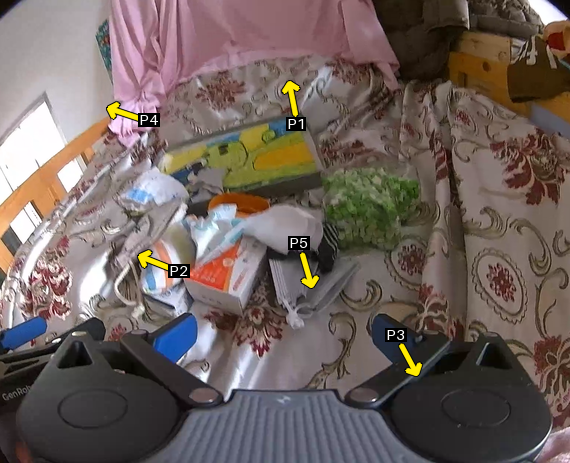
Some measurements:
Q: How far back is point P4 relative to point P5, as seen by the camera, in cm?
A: 79.2
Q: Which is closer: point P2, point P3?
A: point P3
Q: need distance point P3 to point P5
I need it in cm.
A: 22.6
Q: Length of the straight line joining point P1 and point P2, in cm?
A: 57.0
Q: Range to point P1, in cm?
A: 65.4
